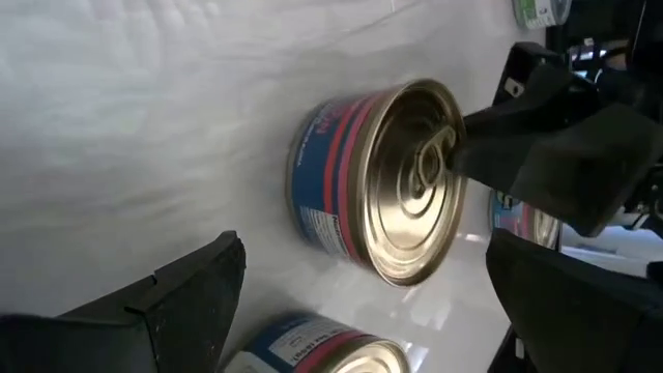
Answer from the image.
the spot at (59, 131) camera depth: 8.0 centimeters
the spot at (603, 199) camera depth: 13.6 centimeters
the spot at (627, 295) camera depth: 6.2 centimeters
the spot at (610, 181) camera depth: 13.4 centimeters
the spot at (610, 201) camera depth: 13.5 centimeters
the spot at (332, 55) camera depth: 13.7 centimeters
